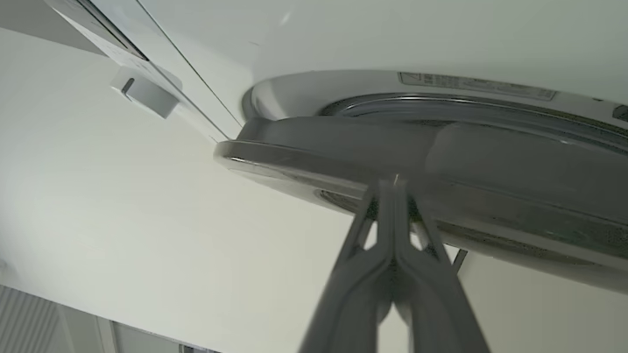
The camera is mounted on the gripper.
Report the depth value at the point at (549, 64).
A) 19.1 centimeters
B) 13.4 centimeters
B
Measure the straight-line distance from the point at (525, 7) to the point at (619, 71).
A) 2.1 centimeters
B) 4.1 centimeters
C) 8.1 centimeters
B
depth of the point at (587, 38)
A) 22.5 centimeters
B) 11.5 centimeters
B
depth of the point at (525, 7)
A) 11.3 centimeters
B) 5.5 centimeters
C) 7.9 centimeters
A
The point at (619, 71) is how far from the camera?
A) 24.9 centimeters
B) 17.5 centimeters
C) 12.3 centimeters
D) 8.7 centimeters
C
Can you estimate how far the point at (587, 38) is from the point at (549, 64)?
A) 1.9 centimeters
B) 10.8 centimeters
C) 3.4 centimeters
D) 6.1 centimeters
A
